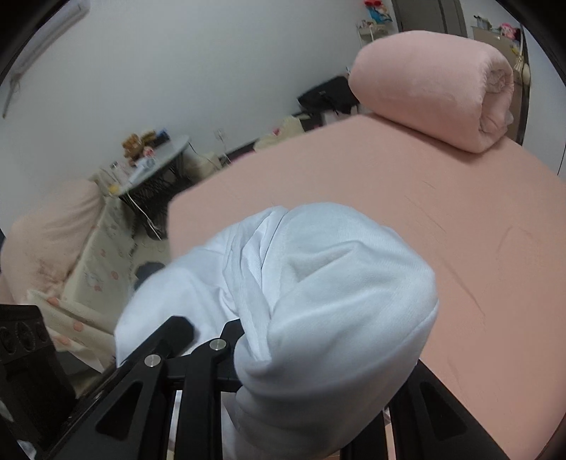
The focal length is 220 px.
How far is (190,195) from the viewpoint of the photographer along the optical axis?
674 mm

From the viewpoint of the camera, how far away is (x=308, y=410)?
6.1 cm

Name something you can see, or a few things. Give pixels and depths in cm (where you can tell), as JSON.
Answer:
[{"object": "white garment", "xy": [318, 283]}, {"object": "bed", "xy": [425, 219], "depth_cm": 38.8}, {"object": "cream-covered sofa", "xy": [70, 248]}, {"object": "rolled pink blanket", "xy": [431, 88], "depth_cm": 39.9}]

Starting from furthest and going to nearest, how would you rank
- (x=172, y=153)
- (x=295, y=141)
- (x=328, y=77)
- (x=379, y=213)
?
(x=328, y=77), (x=172, y=153), (x=295, y=141), (x=379, y=213)

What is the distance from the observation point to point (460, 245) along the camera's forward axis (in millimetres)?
326

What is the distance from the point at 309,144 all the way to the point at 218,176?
33.6 centimetres

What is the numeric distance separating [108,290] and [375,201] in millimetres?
1425

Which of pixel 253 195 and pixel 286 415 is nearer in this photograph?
pixel 286 415

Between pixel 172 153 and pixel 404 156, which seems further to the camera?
pixel 172 153

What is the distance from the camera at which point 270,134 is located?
1807 millimetres

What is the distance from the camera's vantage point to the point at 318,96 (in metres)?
1.516

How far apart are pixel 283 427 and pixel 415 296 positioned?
0.227 ft

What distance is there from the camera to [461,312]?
0.254 metres

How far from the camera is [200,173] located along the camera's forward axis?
1554 mm

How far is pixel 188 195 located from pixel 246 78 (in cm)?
142.4

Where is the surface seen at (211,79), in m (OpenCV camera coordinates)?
(-0.569, -1.351, 1.292)

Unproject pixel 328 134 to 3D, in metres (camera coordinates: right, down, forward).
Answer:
(0.169, -0.426, 0.732)

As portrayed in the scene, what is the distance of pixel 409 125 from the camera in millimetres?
612
